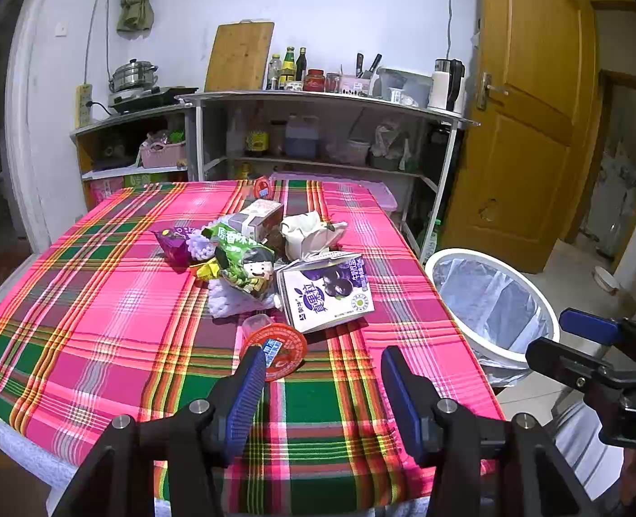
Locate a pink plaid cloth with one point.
[102, 315]
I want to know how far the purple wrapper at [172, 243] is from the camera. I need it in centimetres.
27.0
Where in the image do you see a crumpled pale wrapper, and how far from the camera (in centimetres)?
[310, 232], 27.4 centimetres
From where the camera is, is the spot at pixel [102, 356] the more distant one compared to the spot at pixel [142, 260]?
no
